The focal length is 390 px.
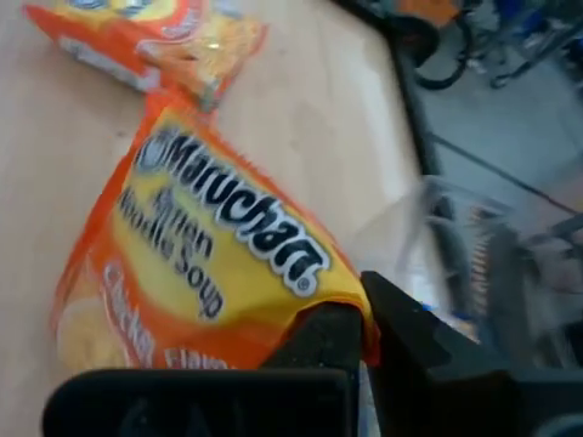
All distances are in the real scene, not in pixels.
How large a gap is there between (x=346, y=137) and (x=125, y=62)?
0.205 metres

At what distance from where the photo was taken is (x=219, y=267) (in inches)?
4.05

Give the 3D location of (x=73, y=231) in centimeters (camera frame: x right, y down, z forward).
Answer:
(-11.1, 0.7, 20.7)

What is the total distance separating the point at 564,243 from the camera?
2.440 m

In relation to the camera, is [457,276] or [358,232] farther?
[457,276]

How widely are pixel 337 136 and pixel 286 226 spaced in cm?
28.7

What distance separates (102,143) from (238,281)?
17.9 cm

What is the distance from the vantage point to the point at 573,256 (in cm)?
240.1

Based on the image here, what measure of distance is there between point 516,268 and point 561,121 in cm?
296.8

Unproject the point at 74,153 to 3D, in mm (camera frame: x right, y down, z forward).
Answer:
(-119, -36, 225)

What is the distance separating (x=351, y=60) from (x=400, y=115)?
8.6cm

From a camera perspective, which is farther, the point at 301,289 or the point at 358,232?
the point at 358,232

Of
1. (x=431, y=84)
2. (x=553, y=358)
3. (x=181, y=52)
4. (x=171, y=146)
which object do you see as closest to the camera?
(x=171, y=146)

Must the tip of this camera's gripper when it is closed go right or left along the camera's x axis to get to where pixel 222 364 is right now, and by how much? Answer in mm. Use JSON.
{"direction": "left", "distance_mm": 34}

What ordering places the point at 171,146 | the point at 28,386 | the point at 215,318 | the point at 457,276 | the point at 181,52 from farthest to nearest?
the point at 457,276 > the point at 181,52 > the point at 28,386 > the point at 171,146 > the point at 215,318

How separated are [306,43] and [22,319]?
0.351 metres

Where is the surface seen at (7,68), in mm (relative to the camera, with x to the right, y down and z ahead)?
(-155, -82, 225)

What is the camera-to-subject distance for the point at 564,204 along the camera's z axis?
10.233 feet

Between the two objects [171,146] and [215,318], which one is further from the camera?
[171,146]

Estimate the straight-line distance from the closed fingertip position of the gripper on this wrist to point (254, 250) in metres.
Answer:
0.031

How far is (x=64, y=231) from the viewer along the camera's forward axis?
0.205m

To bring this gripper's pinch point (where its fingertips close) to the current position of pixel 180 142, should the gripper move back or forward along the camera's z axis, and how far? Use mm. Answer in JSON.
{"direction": "forward", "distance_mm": 20}

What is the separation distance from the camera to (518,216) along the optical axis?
8.231 feet

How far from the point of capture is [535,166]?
3110mm

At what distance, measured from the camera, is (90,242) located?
0.539ft

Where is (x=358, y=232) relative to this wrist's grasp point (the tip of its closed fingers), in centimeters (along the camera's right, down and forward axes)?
(3.9, -0.7, 22.1)

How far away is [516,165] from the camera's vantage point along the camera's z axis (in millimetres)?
2883
